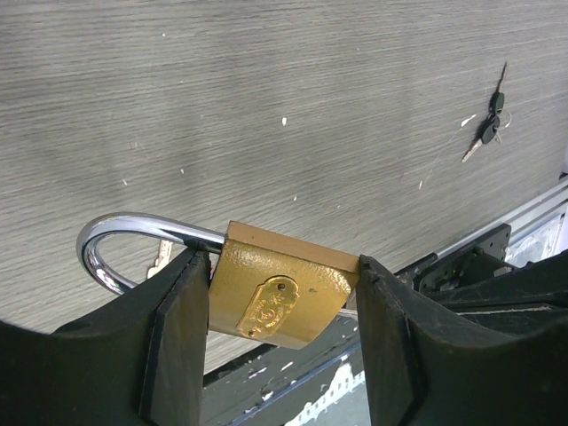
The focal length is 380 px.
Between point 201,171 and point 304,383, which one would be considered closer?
point 201,171

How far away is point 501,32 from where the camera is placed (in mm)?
381

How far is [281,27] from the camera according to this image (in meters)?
0.249

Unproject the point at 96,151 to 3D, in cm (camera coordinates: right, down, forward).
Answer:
(-10.3, -3.4, 21.4)

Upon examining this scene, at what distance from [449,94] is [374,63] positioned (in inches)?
4.36

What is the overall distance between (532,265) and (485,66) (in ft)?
0.974

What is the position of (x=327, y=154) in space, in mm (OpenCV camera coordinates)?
(36, -47, 308)

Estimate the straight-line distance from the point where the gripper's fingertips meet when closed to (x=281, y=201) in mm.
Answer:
151

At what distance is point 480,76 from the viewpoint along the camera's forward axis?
15.20 inches

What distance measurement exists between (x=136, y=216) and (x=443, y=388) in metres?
0.106

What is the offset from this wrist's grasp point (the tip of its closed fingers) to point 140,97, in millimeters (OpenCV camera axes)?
(-82, -83, 67)

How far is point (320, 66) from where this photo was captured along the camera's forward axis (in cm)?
27.5

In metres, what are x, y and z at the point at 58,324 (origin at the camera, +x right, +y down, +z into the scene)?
(-0.136, 0.067, 0.235)

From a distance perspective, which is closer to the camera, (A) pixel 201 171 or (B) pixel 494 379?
(B) pixel 494 379

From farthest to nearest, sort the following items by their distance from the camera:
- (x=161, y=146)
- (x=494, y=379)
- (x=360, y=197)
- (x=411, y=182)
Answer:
1. (x=411, y=182)
2. (x=360, y=197)
3. (x=161, y=146)
4. (x=494, y=379)

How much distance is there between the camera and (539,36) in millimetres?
424

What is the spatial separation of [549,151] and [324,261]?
563 mm

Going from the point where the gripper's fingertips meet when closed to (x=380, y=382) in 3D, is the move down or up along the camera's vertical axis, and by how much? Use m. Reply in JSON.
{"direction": "down", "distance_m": 0.028}

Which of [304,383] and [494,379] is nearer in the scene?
[494,379]

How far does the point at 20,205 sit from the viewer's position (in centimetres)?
20.3

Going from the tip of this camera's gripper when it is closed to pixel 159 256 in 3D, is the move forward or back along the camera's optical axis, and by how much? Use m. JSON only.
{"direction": "forward", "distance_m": 0.106}

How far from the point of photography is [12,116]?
188mm

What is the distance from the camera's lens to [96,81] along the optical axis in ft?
0.663

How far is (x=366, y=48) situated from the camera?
292 millimetres

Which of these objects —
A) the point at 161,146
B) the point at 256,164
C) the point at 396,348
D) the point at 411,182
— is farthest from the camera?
the point at 411,182

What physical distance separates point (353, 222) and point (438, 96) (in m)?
0.146

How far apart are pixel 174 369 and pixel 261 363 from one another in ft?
0.909
